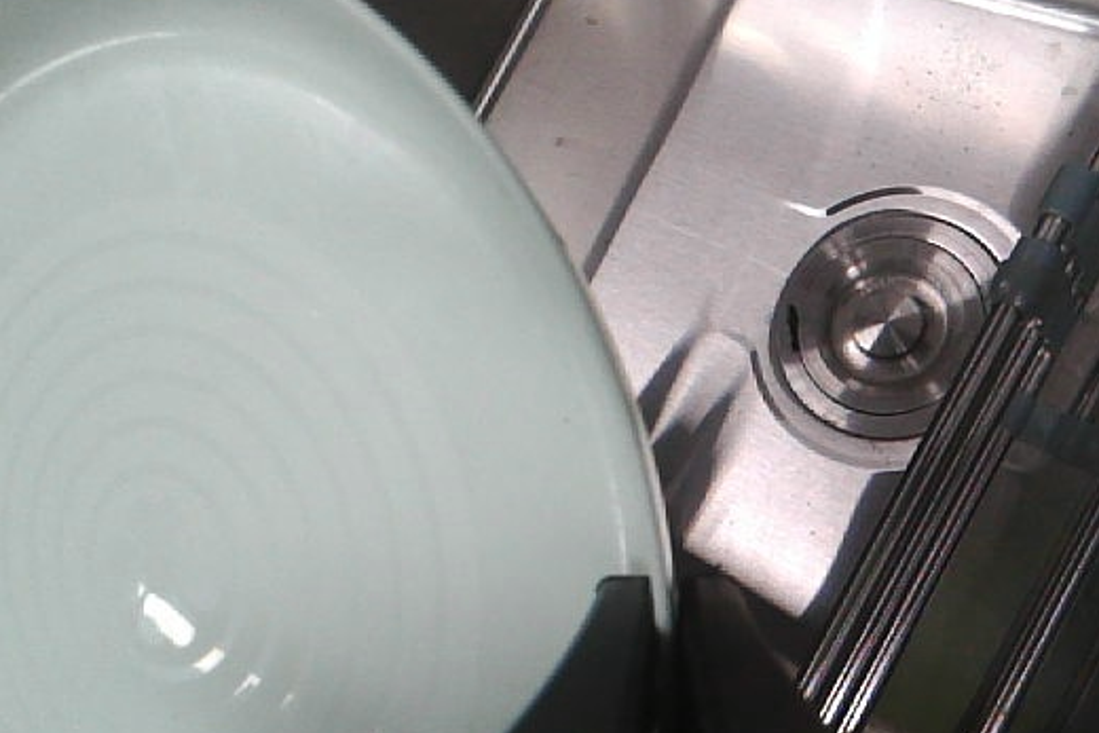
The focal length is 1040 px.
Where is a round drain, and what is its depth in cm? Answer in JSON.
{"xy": [876, 320], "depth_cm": 46.0}
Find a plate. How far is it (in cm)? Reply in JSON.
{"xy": [322, 455], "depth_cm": 13.6}
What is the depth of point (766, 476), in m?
0.46
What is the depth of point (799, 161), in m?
0.50
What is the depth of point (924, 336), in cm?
44.9
